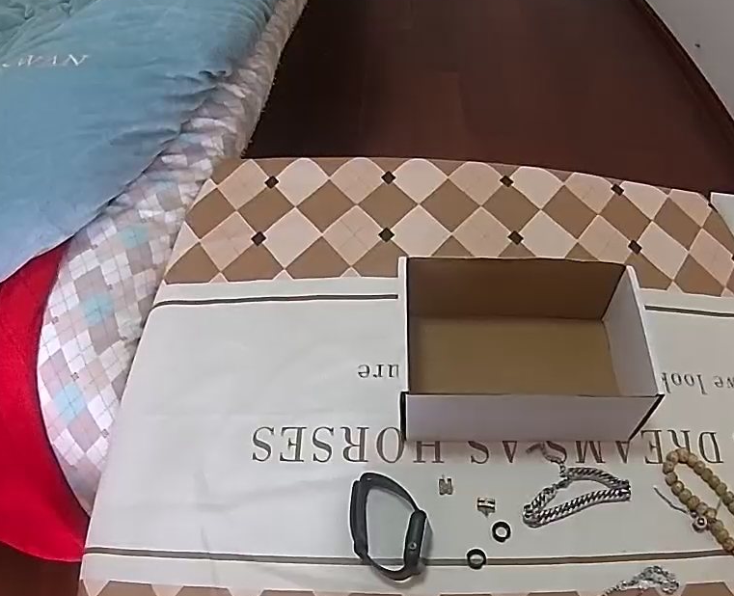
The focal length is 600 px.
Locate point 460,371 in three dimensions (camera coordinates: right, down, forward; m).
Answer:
(0.073, 0.057, 0.457)

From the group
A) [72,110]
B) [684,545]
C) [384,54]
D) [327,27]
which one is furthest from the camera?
[327,27]

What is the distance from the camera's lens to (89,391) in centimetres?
46.3

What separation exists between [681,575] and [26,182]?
2.031 feet

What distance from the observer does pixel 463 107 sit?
1.47 m

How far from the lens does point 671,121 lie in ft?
4.81

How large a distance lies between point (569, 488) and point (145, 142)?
518 millimetres

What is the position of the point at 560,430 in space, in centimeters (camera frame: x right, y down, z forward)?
(14.0, 9.2, 40.3)

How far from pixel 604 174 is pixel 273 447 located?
1.15m

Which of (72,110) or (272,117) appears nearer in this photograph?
(72,110)

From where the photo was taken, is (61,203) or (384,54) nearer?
(61,203)

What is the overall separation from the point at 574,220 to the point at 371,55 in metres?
1.29

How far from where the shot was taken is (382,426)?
433 millimetres

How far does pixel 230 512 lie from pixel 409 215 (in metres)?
0.32

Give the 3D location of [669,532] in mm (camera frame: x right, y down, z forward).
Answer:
(222, 160, 365)

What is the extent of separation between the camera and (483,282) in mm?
459

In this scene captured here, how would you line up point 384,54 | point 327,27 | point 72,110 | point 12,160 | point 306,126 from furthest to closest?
point 327,27, point 384,54, point 306,126, point 72,110, point 12,160

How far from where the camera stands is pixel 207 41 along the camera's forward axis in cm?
62.8

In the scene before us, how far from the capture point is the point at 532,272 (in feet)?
1.47

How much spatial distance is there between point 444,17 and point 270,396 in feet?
5.80

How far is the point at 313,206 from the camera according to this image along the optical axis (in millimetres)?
589

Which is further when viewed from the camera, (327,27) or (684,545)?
(327,27)

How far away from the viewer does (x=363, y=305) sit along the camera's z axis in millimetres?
506
